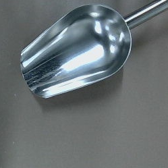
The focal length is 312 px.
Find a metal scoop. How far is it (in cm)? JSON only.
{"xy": [78, 59], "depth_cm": 40.1}
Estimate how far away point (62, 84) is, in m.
0.400
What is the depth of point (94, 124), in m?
0.414
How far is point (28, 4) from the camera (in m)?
0.436
